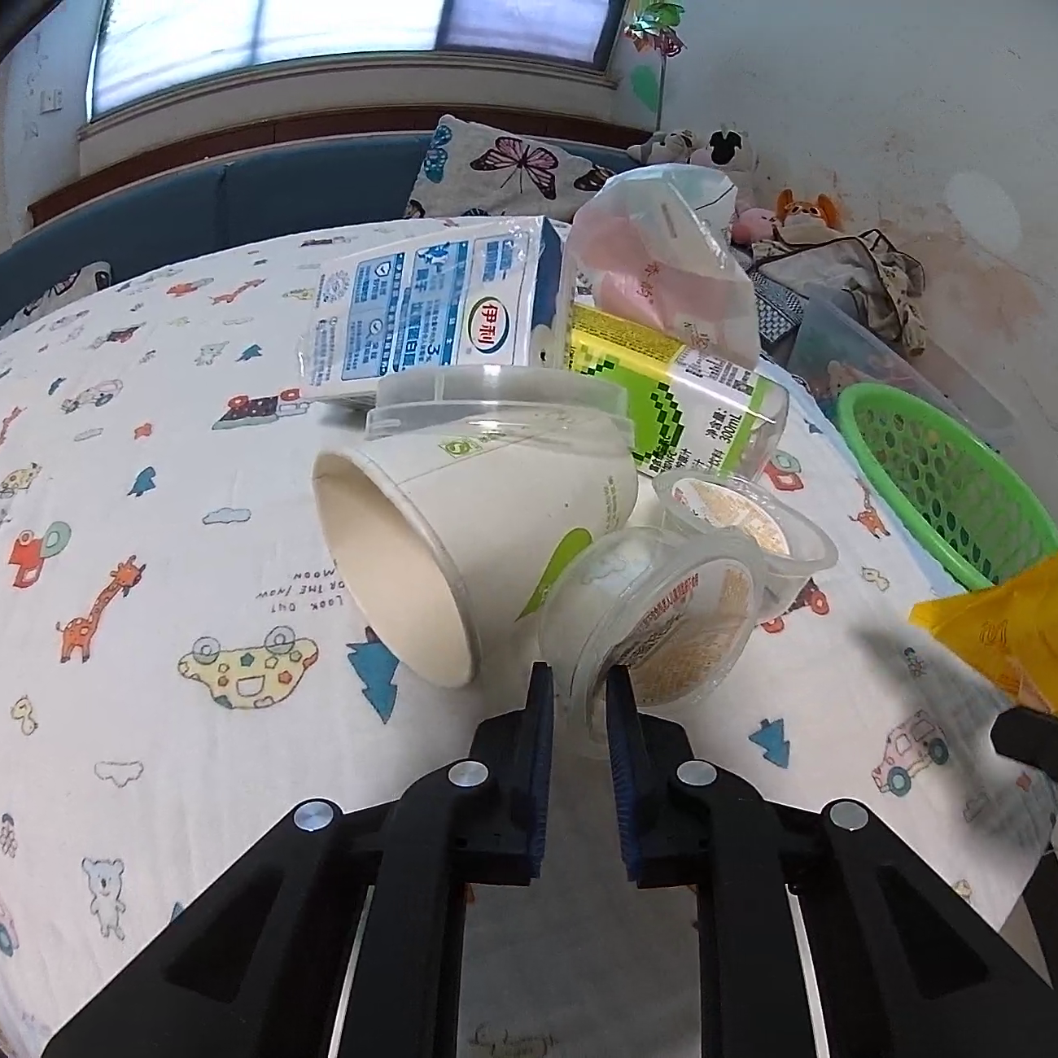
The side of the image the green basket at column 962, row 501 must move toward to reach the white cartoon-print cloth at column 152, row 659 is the left.
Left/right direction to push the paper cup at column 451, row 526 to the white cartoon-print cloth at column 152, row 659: left.
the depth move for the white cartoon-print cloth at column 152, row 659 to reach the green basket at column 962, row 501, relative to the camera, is farther
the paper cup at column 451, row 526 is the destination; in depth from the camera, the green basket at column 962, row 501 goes closer
